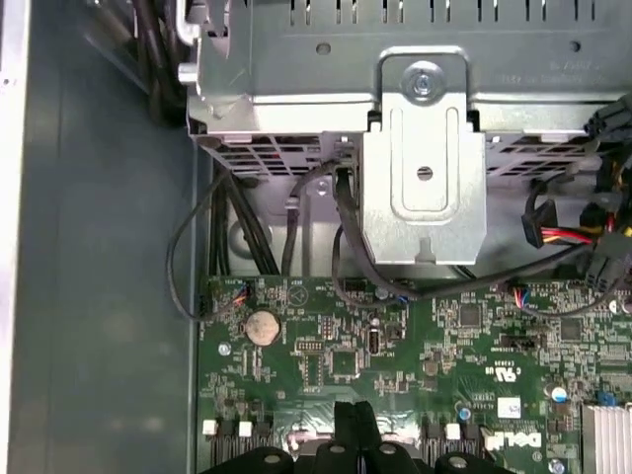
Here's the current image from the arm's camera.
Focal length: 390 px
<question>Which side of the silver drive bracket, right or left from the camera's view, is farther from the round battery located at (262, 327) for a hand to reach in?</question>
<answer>right</answer>
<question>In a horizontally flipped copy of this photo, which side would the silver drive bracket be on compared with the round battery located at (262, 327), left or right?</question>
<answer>left</answer>
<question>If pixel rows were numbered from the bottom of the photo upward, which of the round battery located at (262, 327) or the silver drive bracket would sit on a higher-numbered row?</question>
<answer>the silver drive bracket</answer>
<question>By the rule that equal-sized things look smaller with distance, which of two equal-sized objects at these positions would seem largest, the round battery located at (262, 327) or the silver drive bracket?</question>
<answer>the silver drive bracket</answer>
